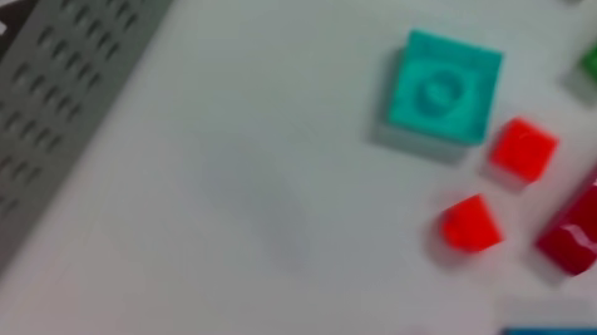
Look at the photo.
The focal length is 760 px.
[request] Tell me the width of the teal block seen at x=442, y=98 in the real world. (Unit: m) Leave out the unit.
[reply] 0.031
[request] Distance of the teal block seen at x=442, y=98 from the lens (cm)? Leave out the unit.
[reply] 24.9
